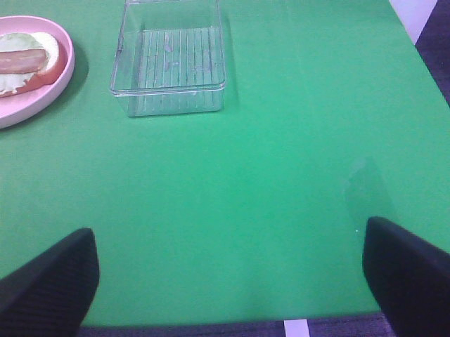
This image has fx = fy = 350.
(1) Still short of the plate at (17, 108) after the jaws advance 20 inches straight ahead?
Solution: No.
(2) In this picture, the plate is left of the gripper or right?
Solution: Left.
